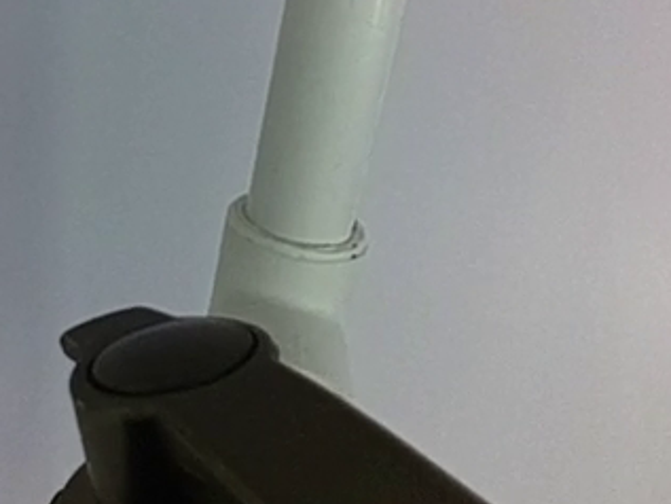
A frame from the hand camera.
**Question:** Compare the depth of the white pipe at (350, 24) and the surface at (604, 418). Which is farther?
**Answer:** The surface at (604, 418)

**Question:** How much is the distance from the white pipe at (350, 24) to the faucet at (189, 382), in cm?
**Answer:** 9.5 centimetres

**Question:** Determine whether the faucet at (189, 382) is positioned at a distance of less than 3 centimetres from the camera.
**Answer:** No

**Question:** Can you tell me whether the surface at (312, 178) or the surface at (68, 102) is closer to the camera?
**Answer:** The surface at (312, 178)

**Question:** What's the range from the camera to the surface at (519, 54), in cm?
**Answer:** 56.7 centimetres

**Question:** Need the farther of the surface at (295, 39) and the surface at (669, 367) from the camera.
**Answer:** The surface at (669, 367)

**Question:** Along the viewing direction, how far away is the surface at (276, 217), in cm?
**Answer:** 16.2 centimetres

